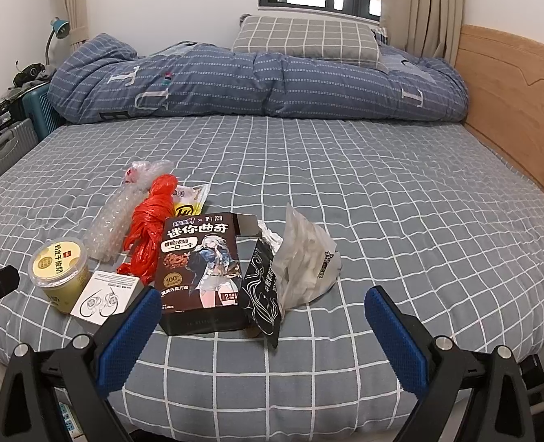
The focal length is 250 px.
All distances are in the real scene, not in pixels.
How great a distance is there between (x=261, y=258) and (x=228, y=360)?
0.116 meters

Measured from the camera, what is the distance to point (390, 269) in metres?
0.320

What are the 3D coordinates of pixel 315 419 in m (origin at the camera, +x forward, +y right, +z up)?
(0.186, 0.044, -0.193)

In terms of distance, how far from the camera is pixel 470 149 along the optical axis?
2.479 feet

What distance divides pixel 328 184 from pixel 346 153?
0.615ft

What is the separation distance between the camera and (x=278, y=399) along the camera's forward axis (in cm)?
19.5

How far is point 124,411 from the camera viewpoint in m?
0.175

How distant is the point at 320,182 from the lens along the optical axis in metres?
0.482

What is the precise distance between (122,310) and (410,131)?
1.033 metres

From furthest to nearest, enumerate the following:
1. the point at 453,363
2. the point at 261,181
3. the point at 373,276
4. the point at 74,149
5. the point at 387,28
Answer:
the point at 387,28 > the point at 74,149 > the point at 261,181 > the point at 373,276 > the point at 453,363

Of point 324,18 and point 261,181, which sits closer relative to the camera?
point 261,181

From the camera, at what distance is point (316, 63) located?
745 mm

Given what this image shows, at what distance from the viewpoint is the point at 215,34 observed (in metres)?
0.991

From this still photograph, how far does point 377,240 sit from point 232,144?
444 mm

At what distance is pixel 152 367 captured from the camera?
0.658 ft

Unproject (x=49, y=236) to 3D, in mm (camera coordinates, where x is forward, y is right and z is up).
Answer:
(313, -391, -28)

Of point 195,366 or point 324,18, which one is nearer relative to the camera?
point 195,366

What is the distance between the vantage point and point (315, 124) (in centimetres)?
78.4

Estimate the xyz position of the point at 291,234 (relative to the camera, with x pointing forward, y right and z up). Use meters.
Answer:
(0.249, 0.019, -0.013)

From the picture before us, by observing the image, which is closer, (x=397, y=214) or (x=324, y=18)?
(x=397, y=214)

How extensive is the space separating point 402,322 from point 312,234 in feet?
0.614

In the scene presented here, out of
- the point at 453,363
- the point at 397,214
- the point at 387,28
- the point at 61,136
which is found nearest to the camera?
the point at 453,363

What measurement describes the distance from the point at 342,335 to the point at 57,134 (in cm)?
125.9
